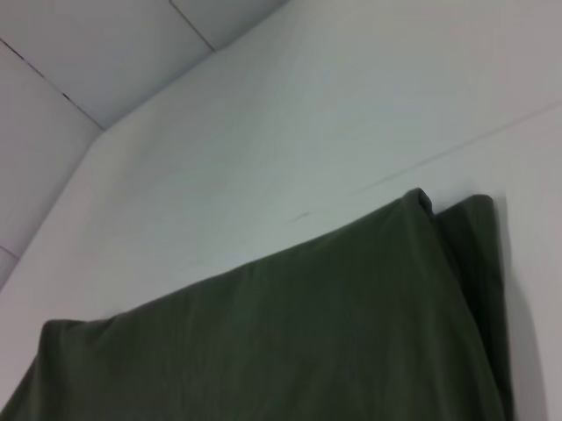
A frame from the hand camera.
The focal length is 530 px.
| the point at <154, 45> depth | 1050 millimeters. |
| the point at <491, 272> vs the point at <191, 313> nearer | The point at <491, 272>. |
| depth at the point at <176, 178> | 739 millimeters. |
| the point at <320, 196> z distance from camera | 471 millimeters. |
| the point at <58, 403> z-depth | 520 millimeters. |
